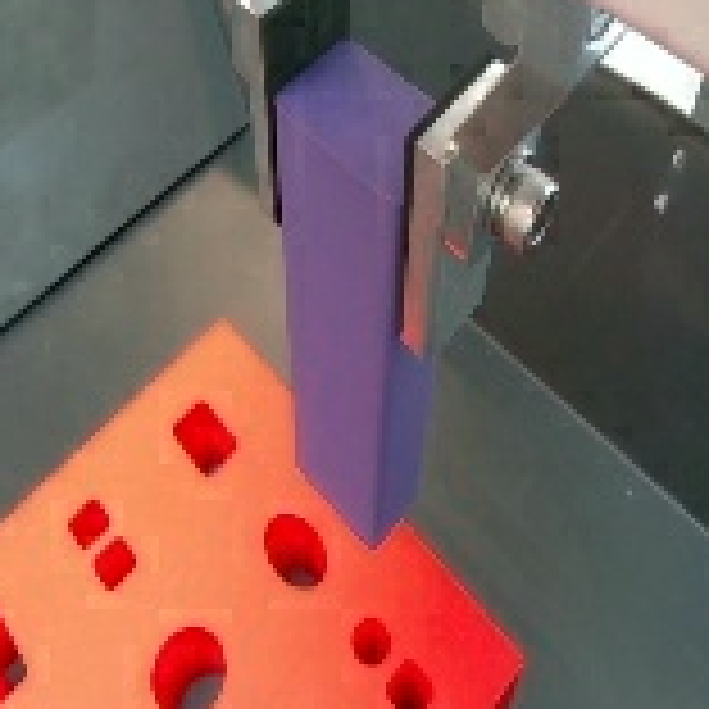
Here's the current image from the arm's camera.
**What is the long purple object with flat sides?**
It is a rectangular block, or peg, held upright between the metal gripper jaws.

**Find the distance between the red box at (193, 674) and the camera. Reply in plain English.**
Its depth is about 365 mm.

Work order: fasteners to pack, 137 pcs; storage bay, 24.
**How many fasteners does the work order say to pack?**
137 pcs

**Which is the far one, the surface at (261, 338) or the surface at (365, 252)? Reply in plain English.**
The surface at (261, 338) sits farther back.

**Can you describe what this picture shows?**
A metal gripper holds a purple rectangular block upright next to an orange-red board with round and square holes, above a grey surface.

**What is the distance between the camera and the spot at (356, 338)? Reply in plain English.**
The depth is 151 mm.

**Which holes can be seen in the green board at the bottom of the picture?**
The board is orange-red, not green; it has round and square holes.

